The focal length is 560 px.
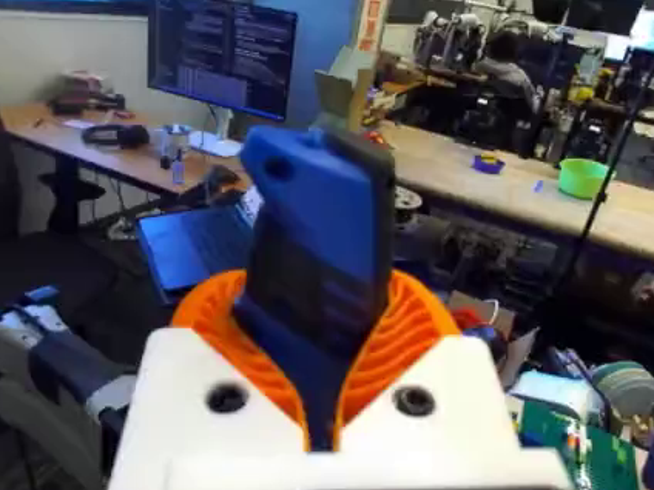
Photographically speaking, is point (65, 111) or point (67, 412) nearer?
point (67, 412)

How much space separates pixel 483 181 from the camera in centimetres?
237.9

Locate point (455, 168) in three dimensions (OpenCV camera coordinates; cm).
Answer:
(55.6, -33.2, 247.2)

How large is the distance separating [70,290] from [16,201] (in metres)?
0.51

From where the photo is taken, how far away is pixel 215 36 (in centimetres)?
195.7

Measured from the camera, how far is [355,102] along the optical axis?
243.3 cm

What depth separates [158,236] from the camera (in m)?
1.19

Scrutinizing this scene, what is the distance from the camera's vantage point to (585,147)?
263.4 cm

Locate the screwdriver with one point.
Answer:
(316, 256)

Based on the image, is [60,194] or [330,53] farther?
[330,53]

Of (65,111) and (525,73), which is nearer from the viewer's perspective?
(65,111)

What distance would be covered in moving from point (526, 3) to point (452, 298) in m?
5.91

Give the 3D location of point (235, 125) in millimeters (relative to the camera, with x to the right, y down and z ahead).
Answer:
(-389, -506, 2365)

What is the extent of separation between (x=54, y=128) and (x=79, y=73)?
0.53 meters

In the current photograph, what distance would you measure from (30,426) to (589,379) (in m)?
0.91

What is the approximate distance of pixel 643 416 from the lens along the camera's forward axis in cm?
109.9

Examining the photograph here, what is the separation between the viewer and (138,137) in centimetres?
198.0

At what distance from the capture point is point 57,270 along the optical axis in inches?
68.01
